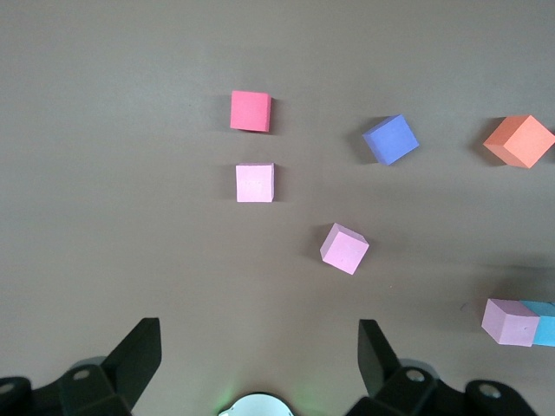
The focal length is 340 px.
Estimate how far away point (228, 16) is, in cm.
57.1
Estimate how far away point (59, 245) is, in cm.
67.7
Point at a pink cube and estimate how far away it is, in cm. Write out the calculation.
Pixel: (343, 249)
Opposite edges: (325, 240), (362, 258)
Span in the image = sqrt((362 - 325)^2 + (258 - 240)^2) = 41 px
Physical span: about 7.2 cm
Distance = focal length * physical span / span in the image = 340 * 7.2 / 41 = 59.7 cm
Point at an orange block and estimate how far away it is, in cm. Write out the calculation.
Pixel: (521, 140)
Opposite edges: (501, 124), (539, 157)
Span in the image = sqrt((539 - 501)^2 + (157 - 124)^2) = 50 px
Physical span: about 8.1 cm
Distance = focal length * physical span / span in the image = 340 * 8.1 / 50 = 55.1 cm
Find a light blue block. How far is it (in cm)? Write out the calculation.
Pixel: (390, 139)
Opposite edges: (380, 123), (401, 156)
Span in the image = sqrt((401 - 380)^2 + (156 - 123)^2) = 39 px
Physical span: about 6.4 cm
Distance = focal length * physical span / span in the image = 340 * 6.4 / 39 = 55.8 cm
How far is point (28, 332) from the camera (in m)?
0.72
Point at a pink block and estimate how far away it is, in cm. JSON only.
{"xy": [512, 324], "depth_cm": 60.8}
